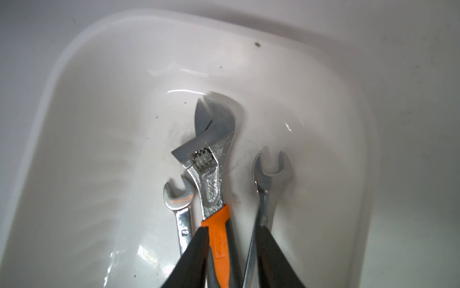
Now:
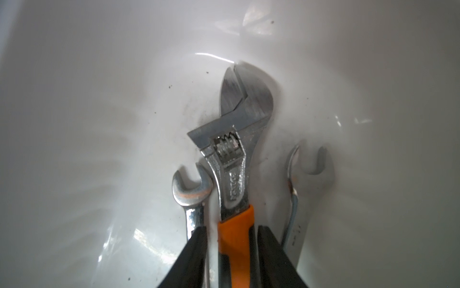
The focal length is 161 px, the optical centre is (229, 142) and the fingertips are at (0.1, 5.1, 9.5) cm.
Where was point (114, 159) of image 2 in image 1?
[117, 179]
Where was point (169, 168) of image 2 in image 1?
[160, 181]
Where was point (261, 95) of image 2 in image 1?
[227, 116]
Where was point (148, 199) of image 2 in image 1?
[146, 208]
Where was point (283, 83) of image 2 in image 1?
[244, 104]
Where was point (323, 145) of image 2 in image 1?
[282, 149]
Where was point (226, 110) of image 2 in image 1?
[199, 130]
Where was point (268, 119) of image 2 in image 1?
[233, 134]
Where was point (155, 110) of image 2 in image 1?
[147, 136]
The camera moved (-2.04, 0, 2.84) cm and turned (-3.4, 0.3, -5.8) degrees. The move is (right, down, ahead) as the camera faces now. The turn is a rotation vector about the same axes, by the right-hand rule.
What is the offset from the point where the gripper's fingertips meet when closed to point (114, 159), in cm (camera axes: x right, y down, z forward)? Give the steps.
Same point in image 1: (117, 179)
Lens distortion: small
Without the rotation = (117, 179) rotated by (3.4, -0.3, 5.8) degrees = (114, 158)
Parallax in y = 158 - 159 = -1 px, too small to triangulate
Depth ≈ 10.6 cm
Right of the camera = (x - centre x) · depth / focal length = (114 - 229) · 10.6 / 161 = -7.6 cm
Down from the camera = (y - centre y) · depth / focal length = (159 - 142) · 10.6 / 161 = 1.1 cm
Offset = (right, down, depth) - fingertips = (-7.6, 1.1, 10.6) - (0.1, 5.1, 9.5) = (-7.7, -4.0, 1.1) cm
Is that point where the fingertips would close? no
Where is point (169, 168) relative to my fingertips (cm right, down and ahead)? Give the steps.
Same point in image 1: (160, 181)
Lens distortion: small
Without the rotation = (160, 181) rotated by (3.4, -0.3, 5.8) degrees = (157, 164)
Parallax in x = 157 - 169 = -12 px
Pixels from centre = 157 - 229 = -72 px
Depth = (focal length · move right - pixels from centre · move ahead) / parallax = (161 · (-2.04) - (-72) · 2.84) / (-12) = (-328.44 - (-204.48)) / (-12) = -123.96 / (-12) = 10.3 cm
Right of the camera ≈ -3.8 cm
Down from the camera ≈ 1.5 cm
Offset = (right, down, depth) - fingertips = (-3.8, 1.5, 10.3) - (0.1, 5.1, 9.5) = (-3.9, -3.6, 0.8) cm
Is that point where the fingertips would close? no
